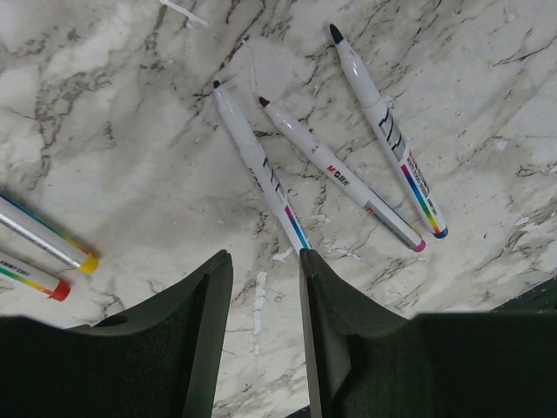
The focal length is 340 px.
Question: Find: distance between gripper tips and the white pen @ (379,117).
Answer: 77 millimeters

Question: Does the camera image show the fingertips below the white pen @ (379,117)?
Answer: yes

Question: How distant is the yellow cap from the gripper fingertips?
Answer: 94 millimeters

